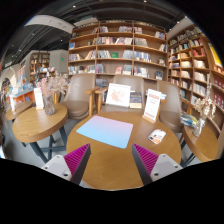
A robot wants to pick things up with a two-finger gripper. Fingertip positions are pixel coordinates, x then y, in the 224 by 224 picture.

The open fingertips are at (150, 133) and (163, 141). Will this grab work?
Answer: Yes

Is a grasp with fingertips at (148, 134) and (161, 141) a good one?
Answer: Yes

